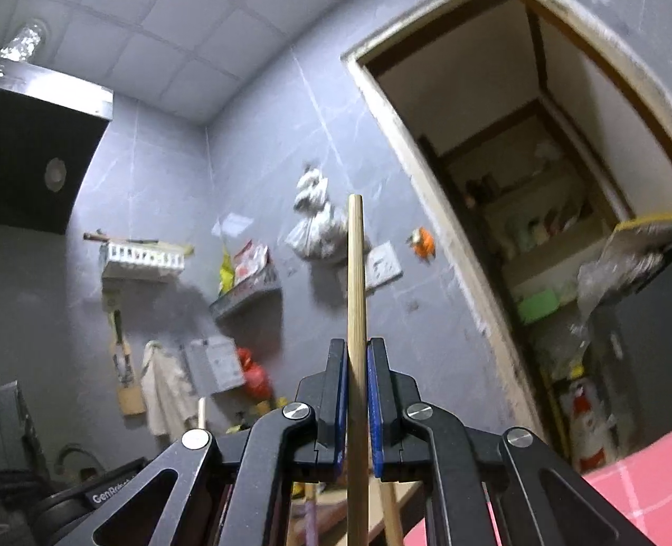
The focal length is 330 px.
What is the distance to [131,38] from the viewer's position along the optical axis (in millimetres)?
833

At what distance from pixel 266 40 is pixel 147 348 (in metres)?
1.261

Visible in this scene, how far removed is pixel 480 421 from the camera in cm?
64.1

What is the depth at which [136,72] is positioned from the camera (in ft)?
3.247

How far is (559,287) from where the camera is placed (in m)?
1.589

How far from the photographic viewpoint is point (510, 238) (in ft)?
5.827

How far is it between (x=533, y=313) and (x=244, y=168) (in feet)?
5.321

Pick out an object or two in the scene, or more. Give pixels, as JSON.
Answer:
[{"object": "range hood", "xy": [12, 133]}, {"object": "darker bamboo chopstick", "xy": [356, 270]}]

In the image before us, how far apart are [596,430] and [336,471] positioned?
1.772 m

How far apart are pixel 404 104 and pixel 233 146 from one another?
912 mm

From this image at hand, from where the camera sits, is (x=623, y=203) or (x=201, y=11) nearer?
(x=201, y=11)

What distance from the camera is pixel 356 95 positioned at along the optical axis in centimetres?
91.3

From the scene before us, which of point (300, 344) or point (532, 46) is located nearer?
point (300, 344)

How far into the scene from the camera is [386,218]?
824 mm

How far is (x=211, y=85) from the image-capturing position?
1.226m

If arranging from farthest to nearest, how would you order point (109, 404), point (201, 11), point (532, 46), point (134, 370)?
point (532, 46) > point (201, 11) > point (134, 370) > point (109, 404)

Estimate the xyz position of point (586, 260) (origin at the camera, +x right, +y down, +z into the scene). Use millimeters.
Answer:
(1482, -61, 1504)

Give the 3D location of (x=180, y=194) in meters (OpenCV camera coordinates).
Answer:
(-0.608, -0.300, 1.134)
